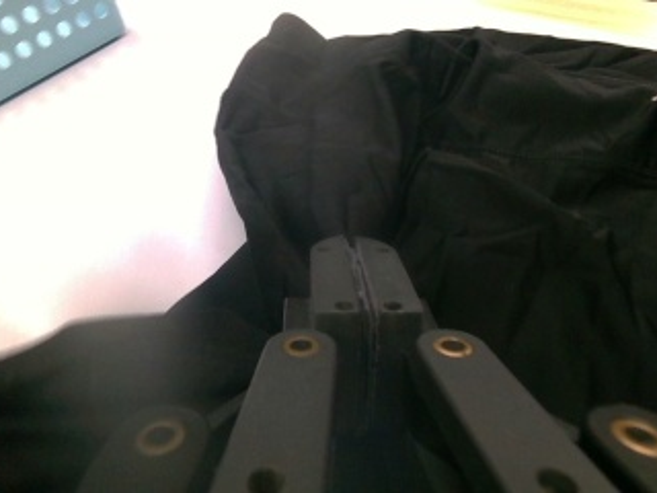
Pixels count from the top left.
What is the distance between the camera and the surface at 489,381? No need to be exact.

0.06 metres

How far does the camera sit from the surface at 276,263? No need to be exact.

0.16 metres

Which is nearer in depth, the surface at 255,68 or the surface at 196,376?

The surface at 196,376

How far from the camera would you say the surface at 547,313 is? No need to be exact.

0.15 metres

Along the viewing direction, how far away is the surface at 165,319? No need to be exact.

0.16 metres

